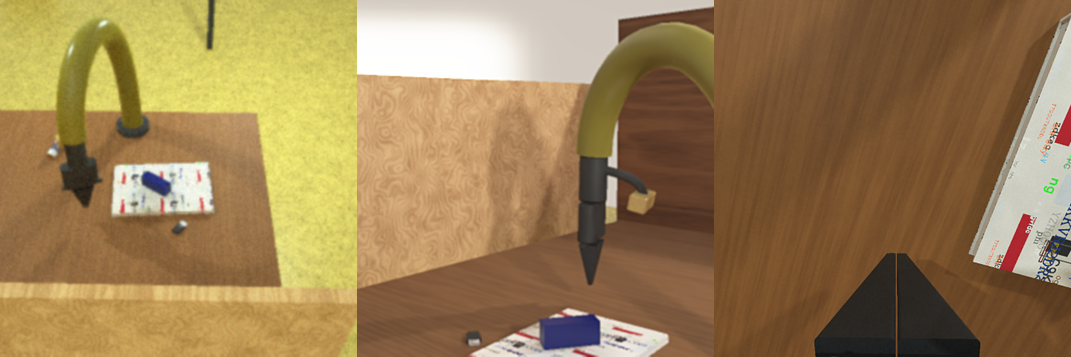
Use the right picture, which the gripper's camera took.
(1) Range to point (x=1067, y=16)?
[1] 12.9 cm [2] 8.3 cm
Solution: [1] 12.9 cm
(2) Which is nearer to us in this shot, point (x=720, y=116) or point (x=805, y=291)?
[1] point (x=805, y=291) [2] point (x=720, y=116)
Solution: [2] point (x=720, y=116)
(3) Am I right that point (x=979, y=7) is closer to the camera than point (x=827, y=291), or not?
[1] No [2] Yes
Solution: [2] Yes
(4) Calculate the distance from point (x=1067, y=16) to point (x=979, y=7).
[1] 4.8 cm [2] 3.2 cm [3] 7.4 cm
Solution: [1] 4.8 cm
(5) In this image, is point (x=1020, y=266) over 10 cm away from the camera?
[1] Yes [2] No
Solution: [1] Yes
